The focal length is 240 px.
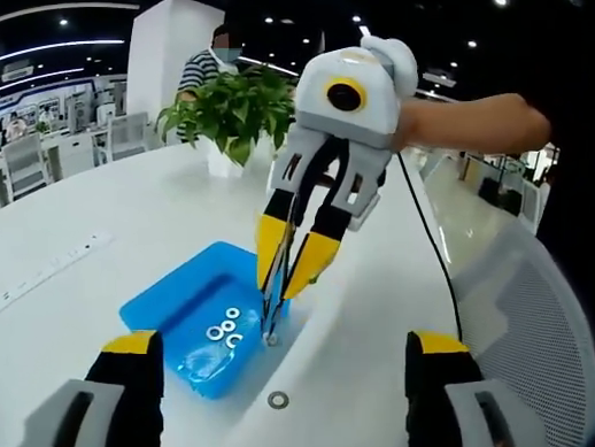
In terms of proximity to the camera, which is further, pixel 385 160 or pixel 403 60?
pixel 385 160

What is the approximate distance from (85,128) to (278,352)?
318.1cm

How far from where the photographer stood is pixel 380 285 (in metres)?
0.350

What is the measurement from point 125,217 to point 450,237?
2.960 metres

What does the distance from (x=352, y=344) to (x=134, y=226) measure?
1.408 feet

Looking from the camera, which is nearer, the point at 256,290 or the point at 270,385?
the point at 270,385

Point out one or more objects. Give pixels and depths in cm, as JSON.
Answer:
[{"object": "washer", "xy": [278, 399], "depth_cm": 18.1}]

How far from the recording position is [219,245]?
11.97 inches

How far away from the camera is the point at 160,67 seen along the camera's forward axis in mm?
2241

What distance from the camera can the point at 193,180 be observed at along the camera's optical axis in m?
0.647

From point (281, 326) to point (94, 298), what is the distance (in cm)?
25.6

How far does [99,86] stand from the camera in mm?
3351

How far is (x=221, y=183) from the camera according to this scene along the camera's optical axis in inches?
25.73

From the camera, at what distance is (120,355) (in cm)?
6.3

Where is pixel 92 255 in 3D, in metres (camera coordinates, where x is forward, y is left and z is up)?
(0.299, 0.345, -0.054)

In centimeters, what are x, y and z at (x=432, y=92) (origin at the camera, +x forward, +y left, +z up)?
(472.6, -340.6, 324.3)

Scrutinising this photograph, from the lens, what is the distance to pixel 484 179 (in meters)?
4.042

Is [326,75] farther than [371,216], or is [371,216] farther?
[371,216]
